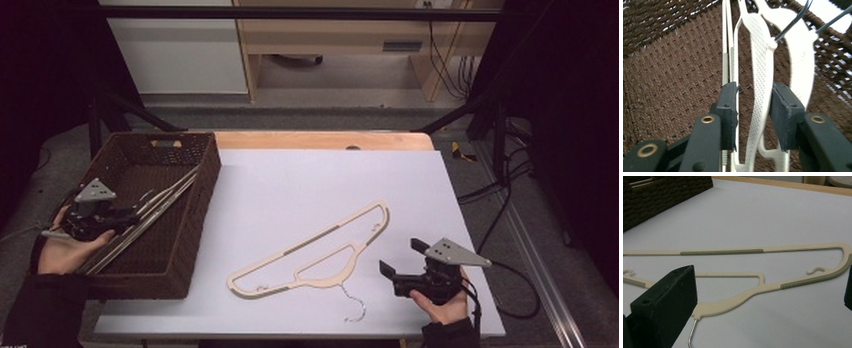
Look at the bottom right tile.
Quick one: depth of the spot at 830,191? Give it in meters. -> 0.423m
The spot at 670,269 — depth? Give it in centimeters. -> 28.3cm
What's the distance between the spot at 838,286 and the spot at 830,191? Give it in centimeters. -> 33.4cm
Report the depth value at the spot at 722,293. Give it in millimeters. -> 227mm
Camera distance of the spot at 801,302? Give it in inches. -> 7.6in
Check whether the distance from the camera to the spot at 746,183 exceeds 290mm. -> Yes
